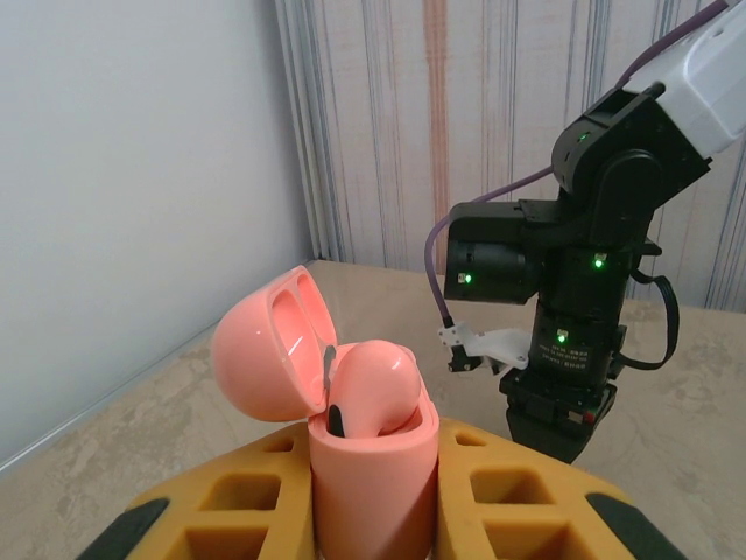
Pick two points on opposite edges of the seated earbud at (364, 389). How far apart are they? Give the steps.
Real size ≈ 1.5 cm
Endpoints: (330, 389), (421, 389)
Size in pixels = 421 − 330 = 91 px
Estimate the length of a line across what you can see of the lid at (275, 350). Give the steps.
Real size ≈ 2.1 cm
Endpoints: (247, 298), (310, 415)
Size in pixels = √((310 − 247)² + (415 − 298)²) = 133 px
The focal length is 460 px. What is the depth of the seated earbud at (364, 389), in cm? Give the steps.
Depth = focal length × real size ÷ size in pixels = 460 × 1.5 ÷ 91 = 7.6 cm
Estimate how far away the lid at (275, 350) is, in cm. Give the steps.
Depth = focal length × real size ÷ size in pixels = 460 × 2.1 ÷ 133 = 7.3 cm
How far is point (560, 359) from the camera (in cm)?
32.5
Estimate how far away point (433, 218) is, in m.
0.810
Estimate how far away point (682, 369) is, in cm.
49.1
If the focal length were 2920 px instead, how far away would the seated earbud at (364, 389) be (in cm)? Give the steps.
Depth = focal length × real size ÷ size in pixels = 2920 × 1.5 ÷ 91 = 48.1 cm
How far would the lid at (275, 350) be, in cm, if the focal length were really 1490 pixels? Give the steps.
Depth = focal length × real size ÷ size in pixels = 1490 × 2.1 ÷ 133 = 23.5 cm
